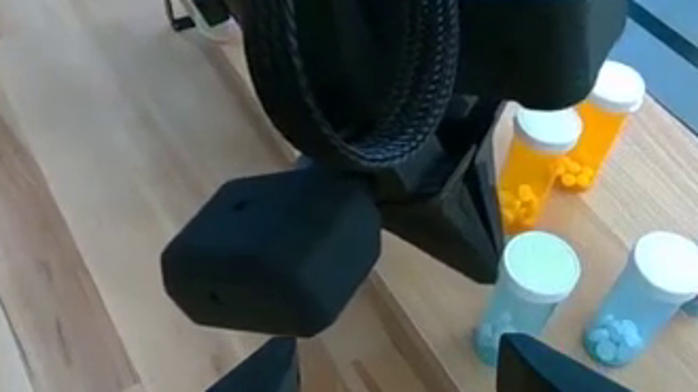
(1) What is the depth value of the white cap @ (539, 263)? (Unit: millimeters) Number only.
Solution: 236
(2) gap between jaw tips and the bottle @ (662, 276)? (Unit: millimeters) Number only.
Solution: 161
(3) gripper to the white cap @ (539, 263): go left or go right?
Solution: right
